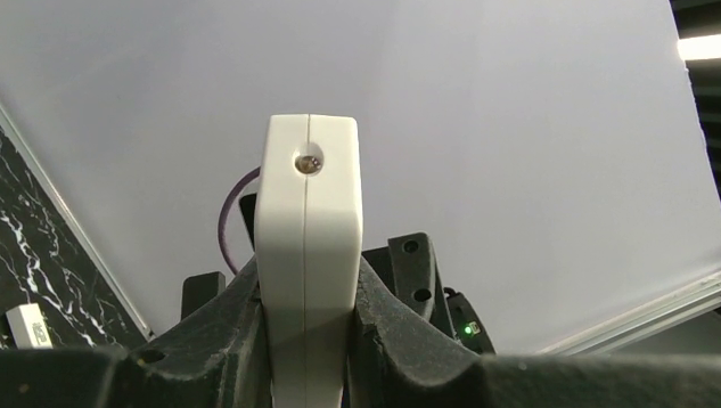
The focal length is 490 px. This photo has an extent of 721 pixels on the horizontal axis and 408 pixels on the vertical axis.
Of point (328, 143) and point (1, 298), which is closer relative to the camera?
point (328, 143)

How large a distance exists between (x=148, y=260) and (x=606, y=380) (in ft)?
2.897

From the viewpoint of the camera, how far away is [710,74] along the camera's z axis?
8.362 ft

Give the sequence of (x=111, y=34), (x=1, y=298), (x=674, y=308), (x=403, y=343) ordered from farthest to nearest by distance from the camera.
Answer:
(x=674, y=308) > (x=111, y=34) > (x=1, y=298) > (x=403, y=343)

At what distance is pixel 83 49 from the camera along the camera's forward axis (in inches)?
28.66

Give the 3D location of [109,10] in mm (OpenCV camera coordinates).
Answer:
(-382, -295, 715)

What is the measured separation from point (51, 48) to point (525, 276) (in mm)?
855

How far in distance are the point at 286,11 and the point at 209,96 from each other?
0.175m

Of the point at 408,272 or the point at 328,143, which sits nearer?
the point at 328,143

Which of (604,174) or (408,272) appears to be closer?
(408,272)

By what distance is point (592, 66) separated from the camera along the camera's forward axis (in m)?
0.763

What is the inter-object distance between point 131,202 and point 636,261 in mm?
851

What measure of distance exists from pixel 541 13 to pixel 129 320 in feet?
2.575

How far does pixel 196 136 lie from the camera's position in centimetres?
76.9

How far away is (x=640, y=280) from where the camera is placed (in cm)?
87.1

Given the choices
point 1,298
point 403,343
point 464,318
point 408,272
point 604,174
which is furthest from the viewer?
point 604,174

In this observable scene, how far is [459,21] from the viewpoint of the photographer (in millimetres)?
738

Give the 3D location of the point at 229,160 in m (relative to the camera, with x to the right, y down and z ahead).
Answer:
(-0.213, -0.071, 0.782)

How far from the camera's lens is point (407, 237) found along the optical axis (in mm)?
259

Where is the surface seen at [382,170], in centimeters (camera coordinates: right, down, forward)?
(3.3, -5.4, 79.7)

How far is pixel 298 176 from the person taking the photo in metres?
0.091

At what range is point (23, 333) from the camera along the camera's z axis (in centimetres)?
52.5

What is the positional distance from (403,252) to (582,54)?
641mm
